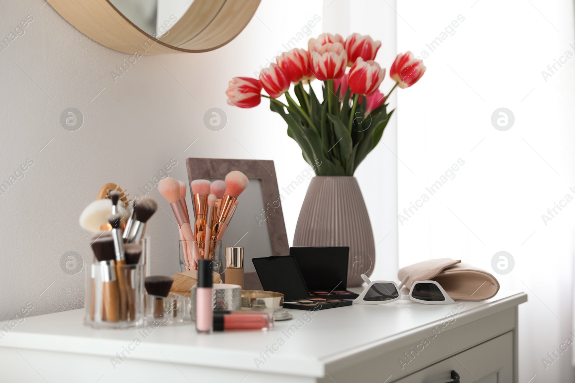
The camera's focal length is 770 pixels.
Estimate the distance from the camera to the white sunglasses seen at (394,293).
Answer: Roughly 1.22 m
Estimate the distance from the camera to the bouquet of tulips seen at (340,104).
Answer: Roughly 1.42 m
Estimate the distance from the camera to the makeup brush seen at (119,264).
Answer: Roughly 0.99 m
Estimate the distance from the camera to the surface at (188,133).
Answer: Roughly 1.46 m
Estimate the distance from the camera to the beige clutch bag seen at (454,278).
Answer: Roughly 1.27 m
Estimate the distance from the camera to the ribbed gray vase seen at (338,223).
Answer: Roughly 1.42 m
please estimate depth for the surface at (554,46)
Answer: Roughly 1.86 m
